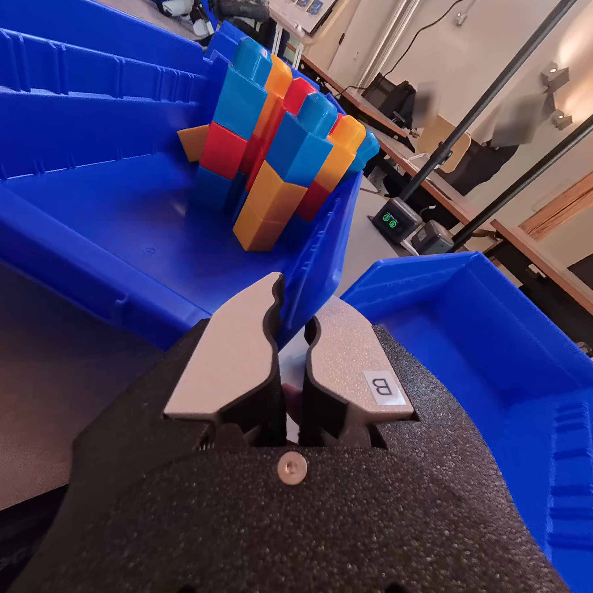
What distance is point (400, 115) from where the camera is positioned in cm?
281.0

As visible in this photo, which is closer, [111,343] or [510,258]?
[111,343]

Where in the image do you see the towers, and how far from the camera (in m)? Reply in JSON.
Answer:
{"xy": [279, 192], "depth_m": 0.202}

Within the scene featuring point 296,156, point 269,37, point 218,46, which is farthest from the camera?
point 269,37

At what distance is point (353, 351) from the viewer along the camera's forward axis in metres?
0.082

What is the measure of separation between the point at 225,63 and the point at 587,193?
267.9cm

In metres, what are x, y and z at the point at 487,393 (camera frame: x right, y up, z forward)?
(0.256, -0.129, 0.333)

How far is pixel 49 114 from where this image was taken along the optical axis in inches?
6.31

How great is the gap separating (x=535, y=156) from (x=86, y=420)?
23.296 feet

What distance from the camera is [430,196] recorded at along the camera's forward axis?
163.5 centimetres

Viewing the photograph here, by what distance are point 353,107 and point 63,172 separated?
7.735 ft

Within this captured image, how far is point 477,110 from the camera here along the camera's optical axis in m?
0.542

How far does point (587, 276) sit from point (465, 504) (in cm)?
258.7

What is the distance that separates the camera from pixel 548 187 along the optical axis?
4.881 meters

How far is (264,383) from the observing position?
0.233 ft

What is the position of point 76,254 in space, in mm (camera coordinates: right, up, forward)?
(-89, 17, 101)

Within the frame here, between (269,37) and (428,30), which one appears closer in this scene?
(269,37)

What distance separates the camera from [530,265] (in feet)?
4.533
